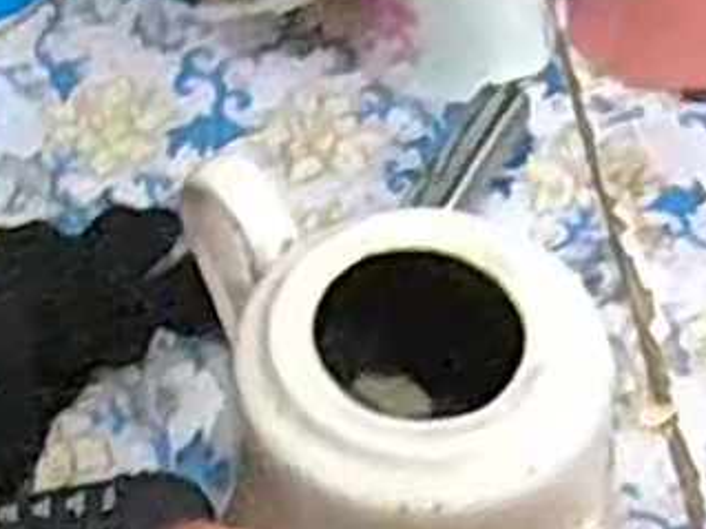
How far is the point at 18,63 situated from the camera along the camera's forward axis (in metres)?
0.54

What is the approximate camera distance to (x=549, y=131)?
506 millimetres

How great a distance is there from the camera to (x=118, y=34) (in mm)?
549

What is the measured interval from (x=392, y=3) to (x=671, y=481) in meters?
0.18

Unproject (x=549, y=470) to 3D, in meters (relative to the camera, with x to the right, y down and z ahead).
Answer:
(0.040, 0.042, 0.320)

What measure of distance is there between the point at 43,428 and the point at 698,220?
20.8cm

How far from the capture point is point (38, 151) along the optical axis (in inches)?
20.16

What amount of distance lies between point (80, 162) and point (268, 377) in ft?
0.66

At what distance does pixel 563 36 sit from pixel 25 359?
21.9 cm

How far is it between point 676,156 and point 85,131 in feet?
0.64

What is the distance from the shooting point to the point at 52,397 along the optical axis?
1.454 feet

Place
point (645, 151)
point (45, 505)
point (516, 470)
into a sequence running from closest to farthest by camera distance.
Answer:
1. point (516, 470)
2. point (45, 505)
3. point (645, 151)

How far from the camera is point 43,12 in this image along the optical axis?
557 millimetres

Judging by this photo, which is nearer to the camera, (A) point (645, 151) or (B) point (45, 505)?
(B) point (45, 505)

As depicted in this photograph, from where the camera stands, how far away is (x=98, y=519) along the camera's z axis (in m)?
0.40

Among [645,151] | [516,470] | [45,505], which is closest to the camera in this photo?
[516,470]

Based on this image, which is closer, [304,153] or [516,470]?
[516,470]

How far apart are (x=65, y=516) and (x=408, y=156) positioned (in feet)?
0.56

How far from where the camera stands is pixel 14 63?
1.772 ft

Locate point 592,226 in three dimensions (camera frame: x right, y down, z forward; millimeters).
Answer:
(74, -12, 480)

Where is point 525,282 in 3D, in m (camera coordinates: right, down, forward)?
(0.038, 0.004, 0.342)

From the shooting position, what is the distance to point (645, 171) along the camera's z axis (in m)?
0.49

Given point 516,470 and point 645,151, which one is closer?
point 516,470
